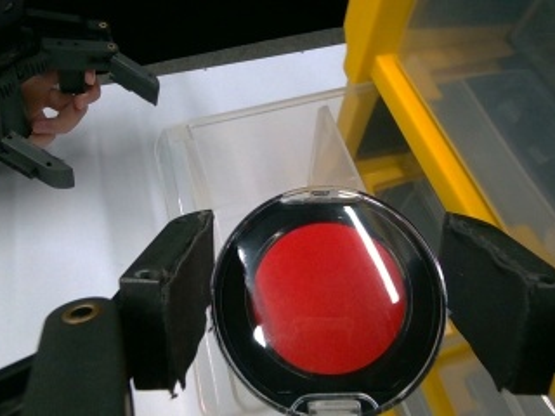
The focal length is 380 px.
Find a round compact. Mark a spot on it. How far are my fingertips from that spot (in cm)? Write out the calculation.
Where the fingertips would meet: pixel (318, 229), depth ≈ 11.2 cm
Round compact: pixel (330, 293), depth ≈ 8.4 cm
Ahead = object depth − fingertip depth = 8.4 − 11.2 = -2.8 cm
Right of the fingertips ≈ 0.0 cm
Down from the fingertips ≈ 1.3 cm
Total distance = √(ahead² + right² + down²) = √((-2.8)² + 0.0² + 1.3²) = 3.1 cm
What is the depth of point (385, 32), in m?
0.160
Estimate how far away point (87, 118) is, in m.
0.404
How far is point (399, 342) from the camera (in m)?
0.080
